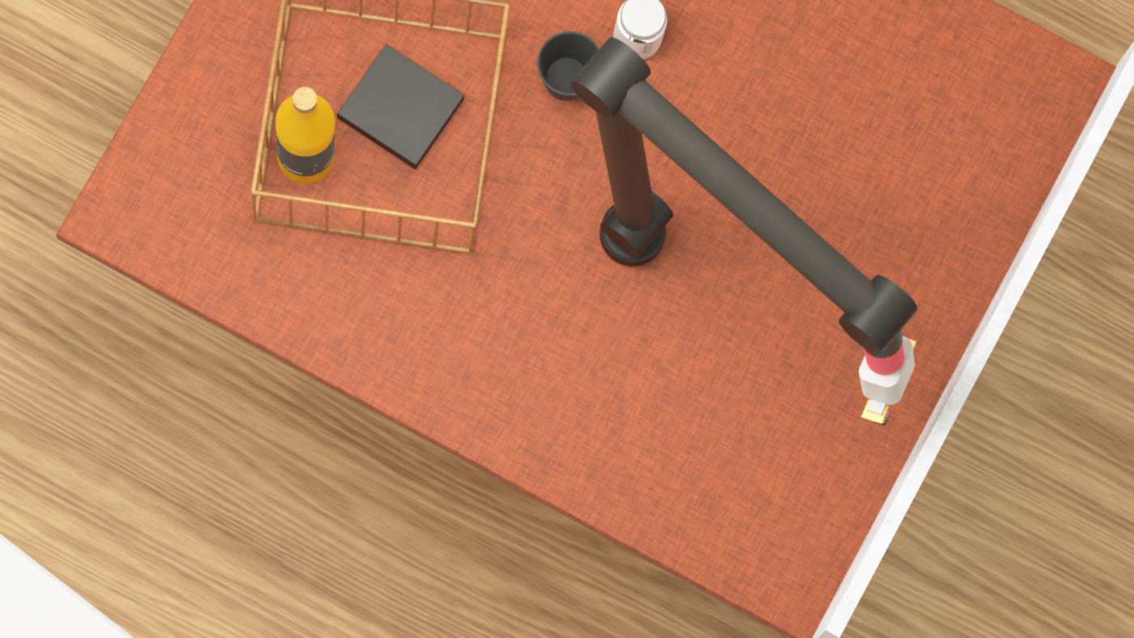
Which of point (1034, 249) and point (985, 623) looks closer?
point (1034, 249)

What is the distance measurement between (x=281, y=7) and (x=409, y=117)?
24.2 centimetres

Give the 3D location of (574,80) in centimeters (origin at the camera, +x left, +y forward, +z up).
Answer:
(-0.9, 491.2, 28.3)

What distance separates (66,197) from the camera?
630.4cm

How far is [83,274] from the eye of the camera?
20.610 ft

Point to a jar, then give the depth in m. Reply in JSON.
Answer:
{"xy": [641, 26], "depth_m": 5.453}

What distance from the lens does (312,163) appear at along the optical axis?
5.390 m

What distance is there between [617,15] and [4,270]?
125.7cm

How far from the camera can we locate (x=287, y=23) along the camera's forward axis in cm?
553.1

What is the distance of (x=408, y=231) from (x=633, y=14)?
41.2 cm

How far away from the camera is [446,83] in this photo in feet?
18.069

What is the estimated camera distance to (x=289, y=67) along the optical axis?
5.527 meters

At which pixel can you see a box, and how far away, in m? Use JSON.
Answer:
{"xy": [400, 106], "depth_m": 5.497}

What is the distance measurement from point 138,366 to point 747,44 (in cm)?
120.8

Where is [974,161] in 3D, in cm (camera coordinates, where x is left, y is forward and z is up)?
(-54.7, 555.5, 21.1)

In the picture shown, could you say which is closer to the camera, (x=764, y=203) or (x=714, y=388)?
(x=764, y=203)

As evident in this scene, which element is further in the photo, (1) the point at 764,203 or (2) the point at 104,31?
(2) the point at 104,31

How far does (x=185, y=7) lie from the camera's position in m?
6.375

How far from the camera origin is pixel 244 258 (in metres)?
5.471
